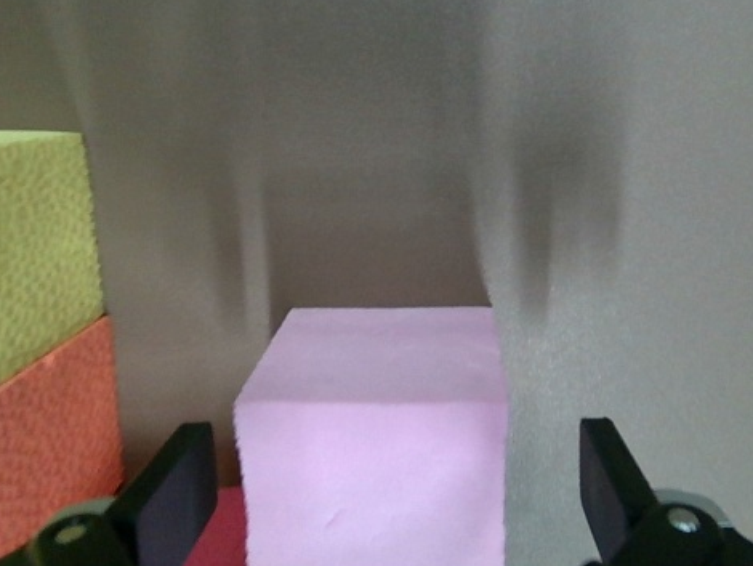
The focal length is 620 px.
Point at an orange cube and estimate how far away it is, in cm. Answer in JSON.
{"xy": [21, 454], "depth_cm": 15.8}
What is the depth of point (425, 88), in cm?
18.2
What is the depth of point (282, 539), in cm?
13.8
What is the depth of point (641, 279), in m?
0.192
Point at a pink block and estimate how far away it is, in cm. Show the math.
Position in the image: (374, 408)
Edge pixels: (239, 445), (503, 445)
Apparent size = 503 − 239 = 264 px
Real size ≈ 5.8 cm
Distance = focal length × real size / apparent size = 620 × 5.8 / 264 = 13.6 cm
